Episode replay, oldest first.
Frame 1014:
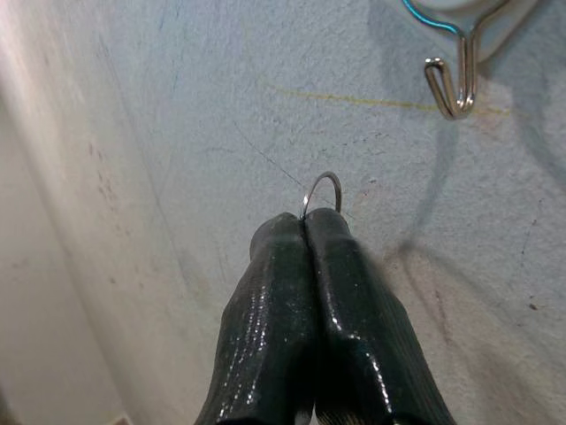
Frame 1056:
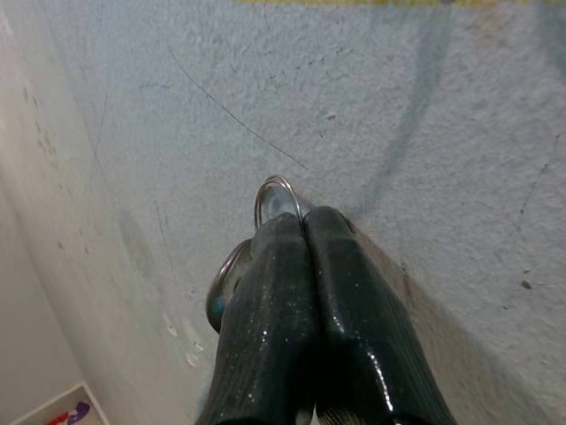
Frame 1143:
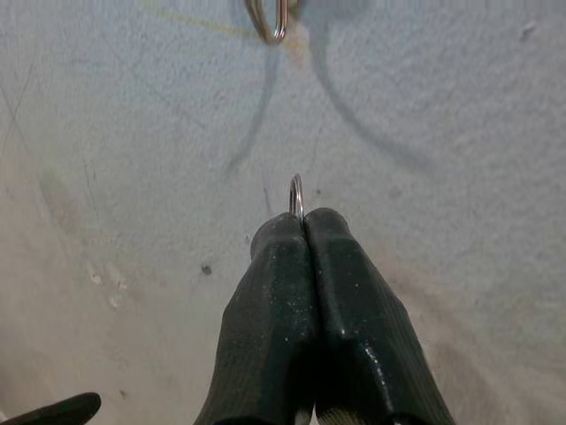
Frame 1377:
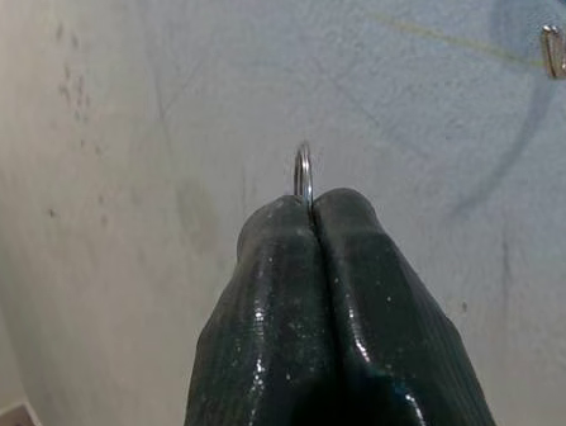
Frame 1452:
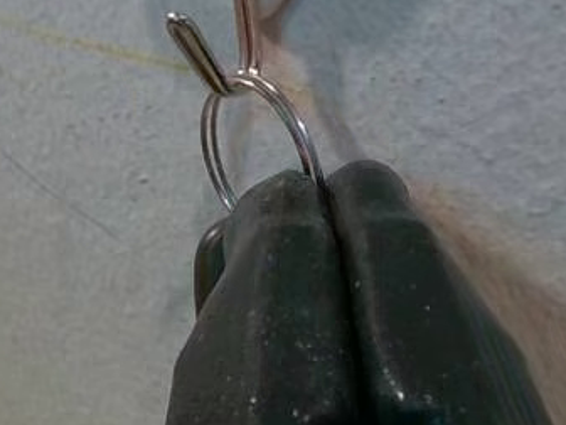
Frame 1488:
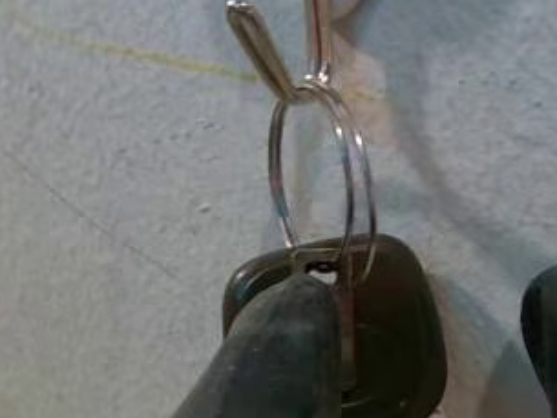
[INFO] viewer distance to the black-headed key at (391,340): 124 mm
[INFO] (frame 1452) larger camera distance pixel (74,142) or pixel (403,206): pixel (74,142)
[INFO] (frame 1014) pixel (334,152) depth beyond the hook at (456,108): 43 mm
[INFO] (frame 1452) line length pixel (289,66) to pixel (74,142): 71 mm
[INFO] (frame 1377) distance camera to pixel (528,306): 186 mm
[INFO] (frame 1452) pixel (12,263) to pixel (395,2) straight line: 146 mm
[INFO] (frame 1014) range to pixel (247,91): 180 mm
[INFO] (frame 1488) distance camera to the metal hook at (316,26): 128 mm
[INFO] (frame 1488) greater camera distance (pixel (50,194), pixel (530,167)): pixel (50,194)
